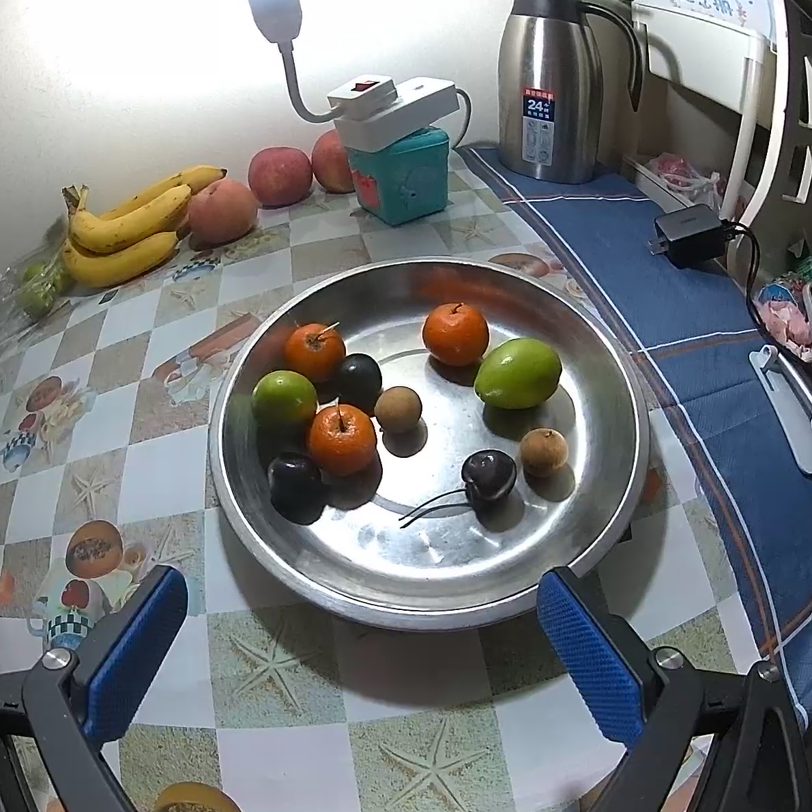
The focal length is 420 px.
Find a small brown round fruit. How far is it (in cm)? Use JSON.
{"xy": [396, 407], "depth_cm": 21.7}
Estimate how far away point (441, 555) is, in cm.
19.6
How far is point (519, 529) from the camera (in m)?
0.195
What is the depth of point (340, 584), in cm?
17.8
